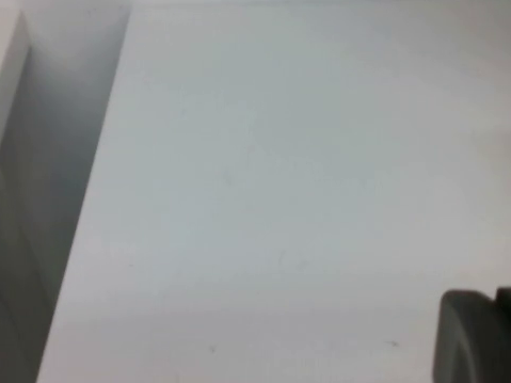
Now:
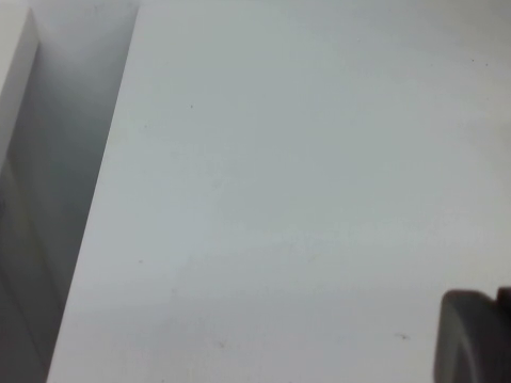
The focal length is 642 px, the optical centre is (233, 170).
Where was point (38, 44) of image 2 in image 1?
[29, 48]
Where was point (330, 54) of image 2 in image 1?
[322, 62]
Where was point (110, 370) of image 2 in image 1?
[100, 375]
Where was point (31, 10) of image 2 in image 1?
[23, 14]
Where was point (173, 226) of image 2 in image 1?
[165, 231]
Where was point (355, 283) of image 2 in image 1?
[347, 289]
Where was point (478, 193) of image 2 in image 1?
[469, 201]
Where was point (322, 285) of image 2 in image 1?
[314, 291]
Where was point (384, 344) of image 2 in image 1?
[376, 350]
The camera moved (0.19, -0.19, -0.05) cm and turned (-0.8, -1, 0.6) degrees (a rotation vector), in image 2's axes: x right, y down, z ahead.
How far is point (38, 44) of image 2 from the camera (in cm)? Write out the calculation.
In image 1: (29, 48)
Lens distortion: small
Corrected for the turn = (29, 48) rotated by (0.8, 1, -0.6) degrees = (39, 41)
Parallax in y = 41 − 44 = -3 px, too small to triangulate
Depth by eye ≈ 62.9 cm
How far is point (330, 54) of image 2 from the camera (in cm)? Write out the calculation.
In image 1: (322, 62)
Lens distortion: small
Corrected for the turn = (322, 62) rotated by (0.8, 1, -0.6) degrees = (332, 51)
Parallax in y = 51 − 54 = -3 px, too small to triangulate
Depth by eye ≈ 51.8 cm
